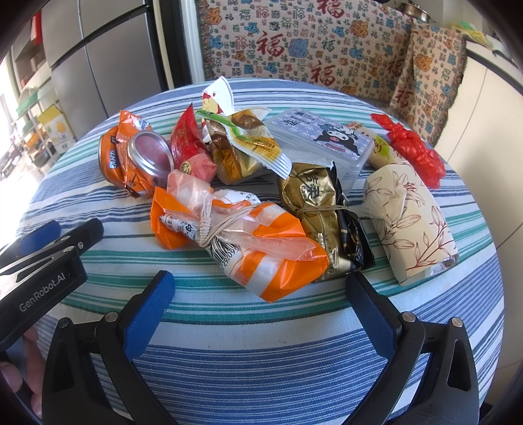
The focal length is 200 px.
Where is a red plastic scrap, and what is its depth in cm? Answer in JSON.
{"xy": [405, 142], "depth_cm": 15.7}
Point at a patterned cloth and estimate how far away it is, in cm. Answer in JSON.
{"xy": [226, 357], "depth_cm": 8.7}
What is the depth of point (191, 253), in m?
0.123
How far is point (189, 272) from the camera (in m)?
0.116
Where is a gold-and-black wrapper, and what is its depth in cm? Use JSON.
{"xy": [311, 185], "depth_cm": 10.5}
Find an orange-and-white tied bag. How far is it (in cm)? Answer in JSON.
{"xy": [260, 254], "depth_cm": 9.0}
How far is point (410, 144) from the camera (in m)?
0.154
